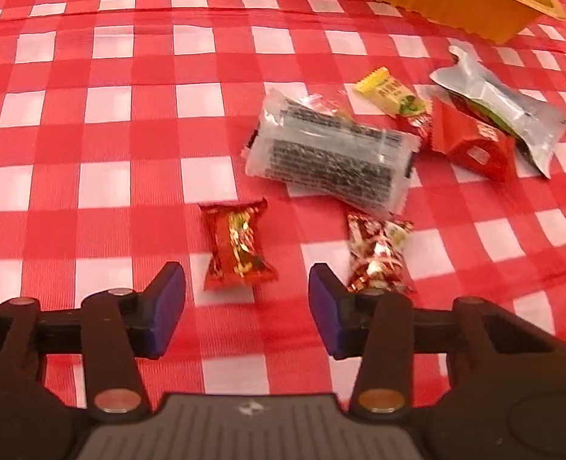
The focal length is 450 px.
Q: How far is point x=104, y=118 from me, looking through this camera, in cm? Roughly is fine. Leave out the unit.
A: 24
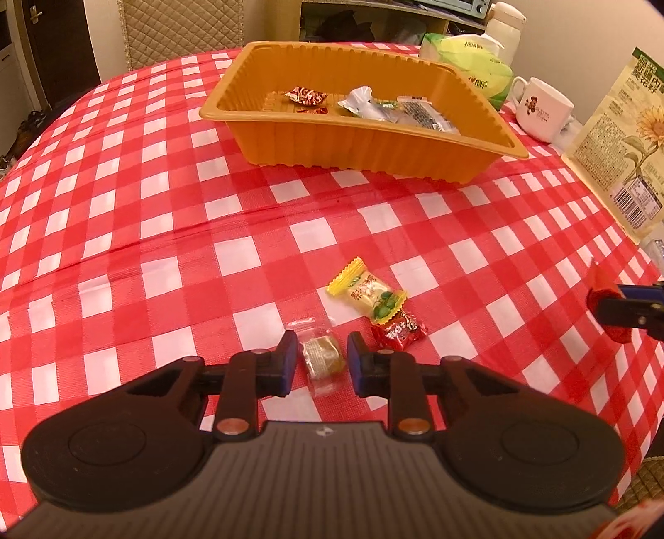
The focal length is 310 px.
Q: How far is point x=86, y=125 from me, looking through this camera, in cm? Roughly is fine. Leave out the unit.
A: 30
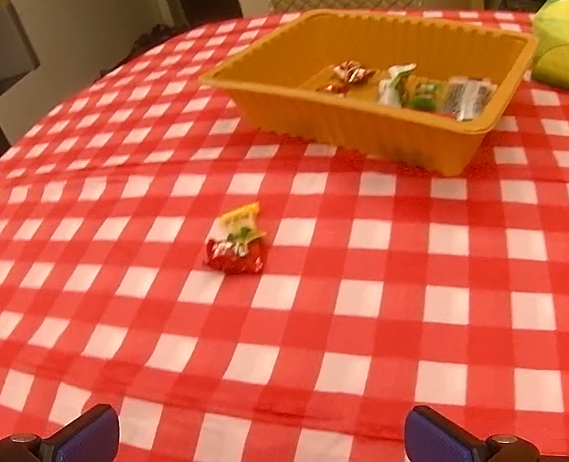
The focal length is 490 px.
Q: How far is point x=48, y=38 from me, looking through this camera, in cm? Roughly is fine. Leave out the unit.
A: 222
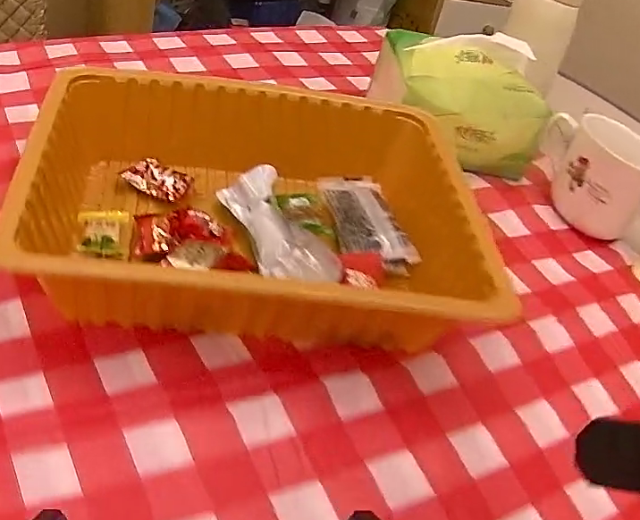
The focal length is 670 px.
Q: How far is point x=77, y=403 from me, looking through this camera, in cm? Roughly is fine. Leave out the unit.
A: 31
